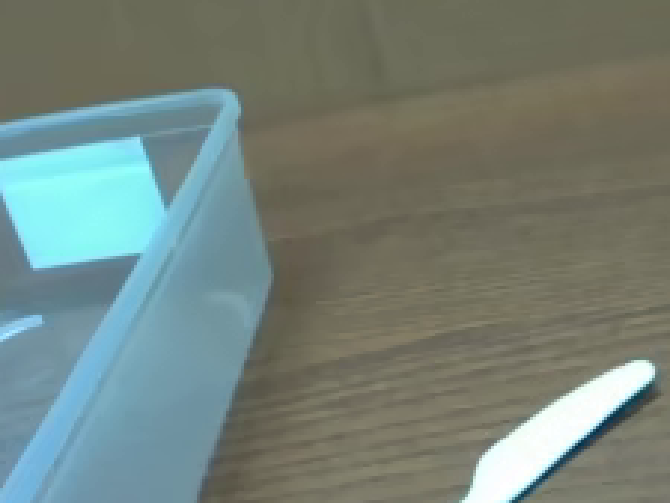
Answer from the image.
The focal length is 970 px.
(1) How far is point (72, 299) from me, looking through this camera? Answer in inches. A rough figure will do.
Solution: 20 in.
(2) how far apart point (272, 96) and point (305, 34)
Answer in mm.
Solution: 53 mm.
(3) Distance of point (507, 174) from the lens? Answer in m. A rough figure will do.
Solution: 0.51 m.
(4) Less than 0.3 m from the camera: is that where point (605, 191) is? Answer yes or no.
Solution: No.
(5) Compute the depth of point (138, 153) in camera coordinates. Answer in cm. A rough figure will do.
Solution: 47 cm.
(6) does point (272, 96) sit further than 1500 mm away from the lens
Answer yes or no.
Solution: No.
